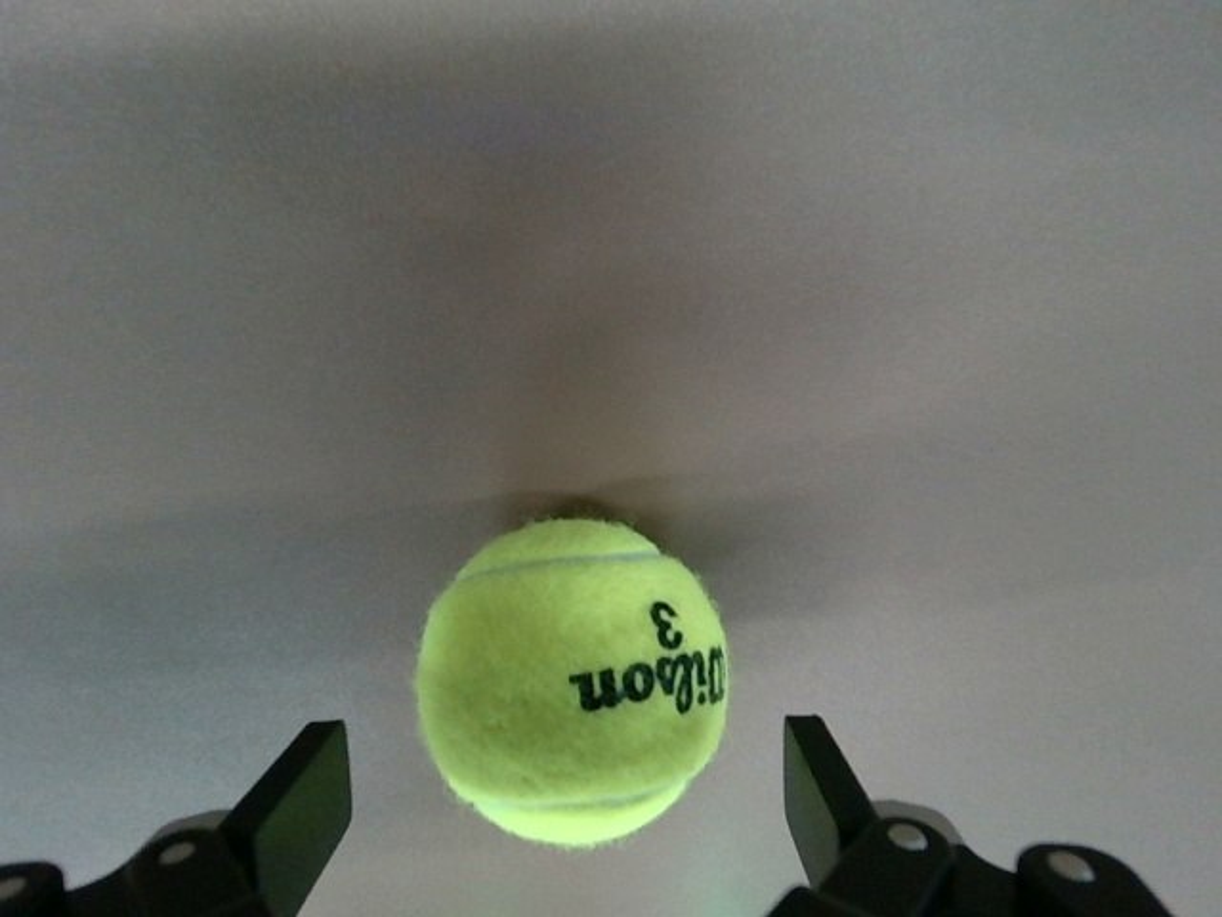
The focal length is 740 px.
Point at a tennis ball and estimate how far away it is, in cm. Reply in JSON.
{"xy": [575, 667], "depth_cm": 12.8}
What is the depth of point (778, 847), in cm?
25.0
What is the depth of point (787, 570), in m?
0.186
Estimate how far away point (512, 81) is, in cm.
12.8
